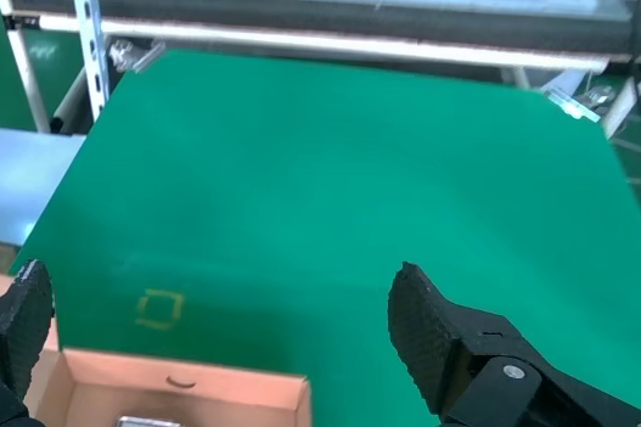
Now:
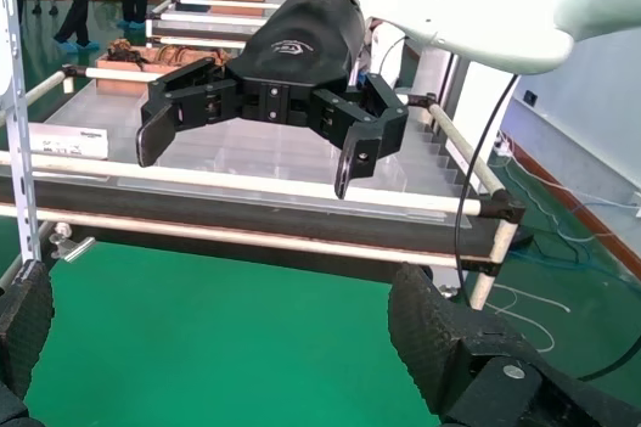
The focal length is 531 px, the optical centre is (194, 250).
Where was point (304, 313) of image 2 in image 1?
[423, 122]
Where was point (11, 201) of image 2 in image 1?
[64, 7]
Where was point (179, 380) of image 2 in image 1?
[280, 198]
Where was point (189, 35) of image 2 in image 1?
out of view
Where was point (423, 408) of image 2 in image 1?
[576, 228]
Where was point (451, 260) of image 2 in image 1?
[596, 63]
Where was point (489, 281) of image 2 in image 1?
[639, 88]
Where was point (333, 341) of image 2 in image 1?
[461, 153]
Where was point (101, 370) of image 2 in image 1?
[190, 188]
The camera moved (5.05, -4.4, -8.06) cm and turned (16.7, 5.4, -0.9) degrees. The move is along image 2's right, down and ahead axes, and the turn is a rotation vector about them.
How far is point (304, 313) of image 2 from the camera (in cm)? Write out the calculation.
In image 1: (423, 122)
Lens distortion: small
Without the rotation = (423, 122) rotated by (-16.7, -5.4, 0.9) degrees = (361, 284)
Shift in x = 361 - 304 = 57 px
Pixels from centre = 361 - 194 = 167 px
Depth = (focal length * move right - pixels from centre * move ahead) / shift = (531 * 5.05 - 167 * (-8.06)) / 57 = (2681.55 - (-1346.02)) / 57 = 4027.57 / 57 = 70.7 cm
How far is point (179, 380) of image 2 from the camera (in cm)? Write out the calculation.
In image 1: (280, 198)
Lens distortion: small
Without the rotation = (280, 198) rotated by (-16.7, -5.4, 0.9) degrees = (229, 355)
Shift in x = 229 - 179 = 50 px
Pixels from centre = 229 - 194 = 35 px
Depth = (focal length * move right - pixels from centre * move ahead) / shift = (531 * 5.05 - 35 * (-8.06)) / 50 = (2681.55 - (-282.1)) / 50 = 2963.65 / 50 = 59.3 cm
